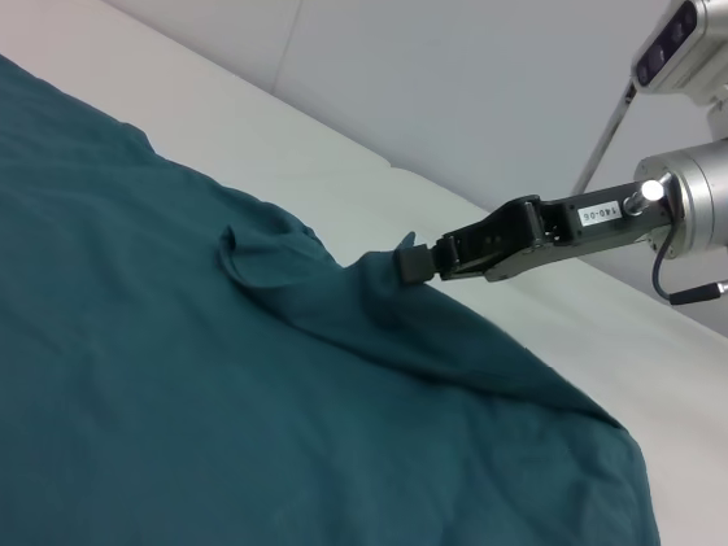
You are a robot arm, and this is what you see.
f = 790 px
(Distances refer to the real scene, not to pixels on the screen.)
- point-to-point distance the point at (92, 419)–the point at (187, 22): 810 mm
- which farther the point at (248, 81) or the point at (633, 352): the point at (248, 81)
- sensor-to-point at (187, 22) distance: 1010 mm
